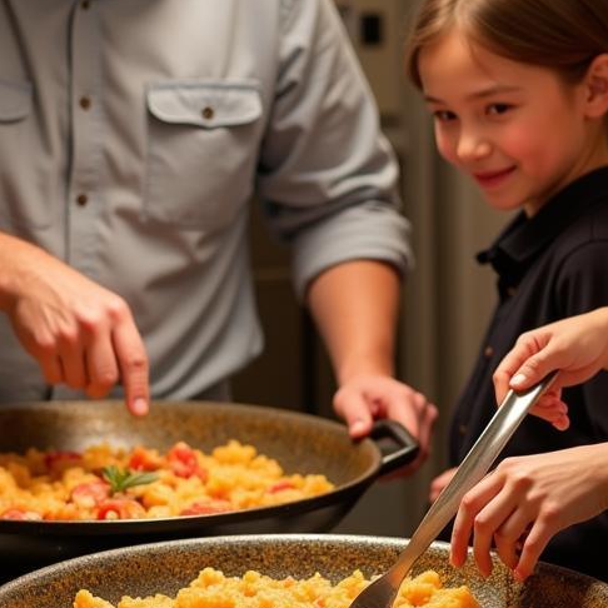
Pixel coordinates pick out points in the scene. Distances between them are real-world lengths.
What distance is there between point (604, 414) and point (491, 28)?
0.52 metres

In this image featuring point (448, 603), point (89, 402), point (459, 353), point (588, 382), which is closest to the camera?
point (448, 603)

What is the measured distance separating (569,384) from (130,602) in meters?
0.47

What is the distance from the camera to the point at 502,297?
2180mm

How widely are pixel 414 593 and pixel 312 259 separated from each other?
112cm

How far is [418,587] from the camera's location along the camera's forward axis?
1443 mm

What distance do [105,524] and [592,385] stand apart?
0.56 metres

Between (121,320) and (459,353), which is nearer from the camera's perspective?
(121,320)

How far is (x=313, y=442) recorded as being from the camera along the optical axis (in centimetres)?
199

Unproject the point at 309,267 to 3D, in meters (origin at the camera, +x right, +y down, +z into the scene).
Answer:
(0.01, -0.05, 2.51)

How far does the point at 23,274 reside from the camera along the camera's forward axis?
1.92 m

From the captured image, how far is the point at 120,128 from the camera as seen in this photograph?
7.75ft

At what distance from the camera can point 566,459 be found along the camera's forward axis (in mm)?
1300

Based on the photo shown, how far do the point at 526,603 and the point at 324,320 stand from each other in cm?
104

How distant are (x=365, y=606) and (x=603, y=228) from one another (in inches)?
28.0

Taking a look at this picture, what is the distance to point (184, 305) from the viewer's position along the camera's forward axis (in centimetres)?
242

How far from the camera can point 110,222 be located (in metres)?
2.36

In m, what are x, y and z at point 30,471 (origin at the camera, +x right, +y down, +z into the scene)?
(-0.31, 0.19, 1.93)

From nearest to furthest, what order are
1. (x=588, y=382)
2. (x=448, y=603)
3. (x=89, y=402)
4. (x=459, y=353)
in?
(x=448, y=603) < (x=588, y=382) < (x=89, y=402) < (x=459, y=353)

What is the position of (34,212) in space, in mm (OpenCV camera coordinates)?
(-363, -124, 2314)

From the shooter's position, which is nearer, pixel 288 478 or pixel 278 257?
pixel 288 478

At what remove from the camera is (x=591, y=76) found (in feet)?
6.74
